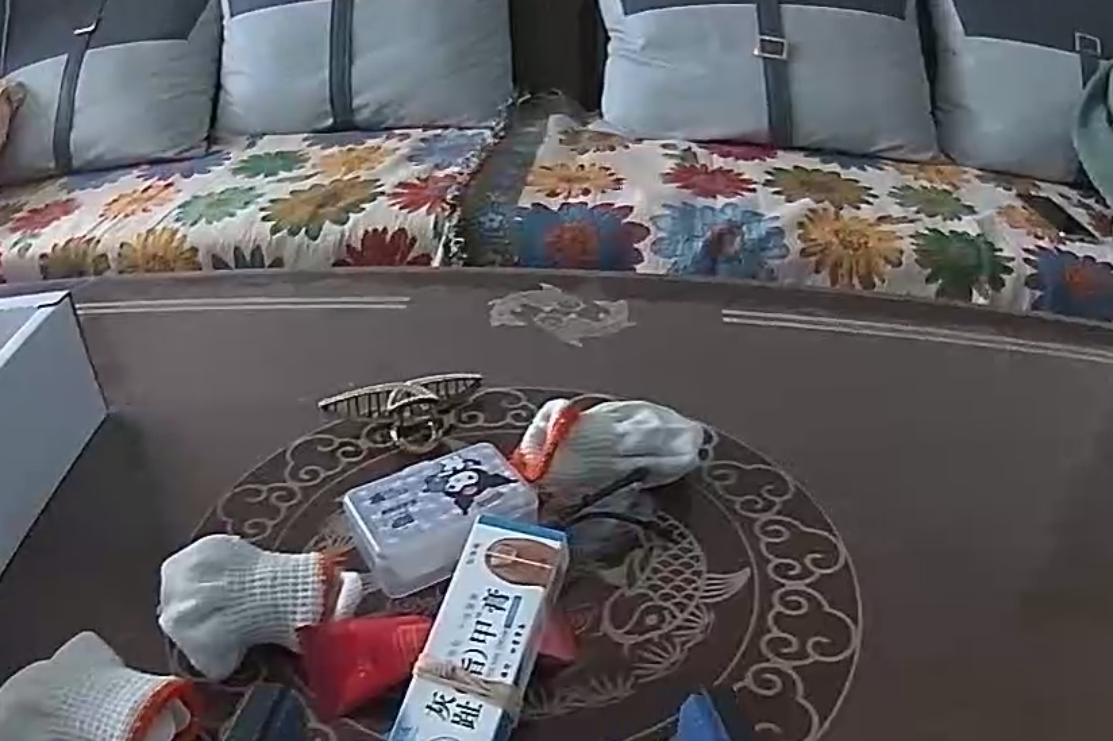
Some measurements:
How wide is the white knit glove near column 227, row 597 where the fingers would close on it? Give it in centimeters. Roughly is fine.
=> 6
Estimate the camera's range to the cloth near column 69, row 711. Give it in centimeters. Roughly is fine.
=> 33
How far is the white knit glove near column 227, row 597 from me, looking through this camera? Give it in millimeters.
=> 376
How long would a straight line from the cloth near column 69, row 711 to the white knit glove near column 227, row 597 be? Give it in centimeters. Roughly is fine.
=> 9
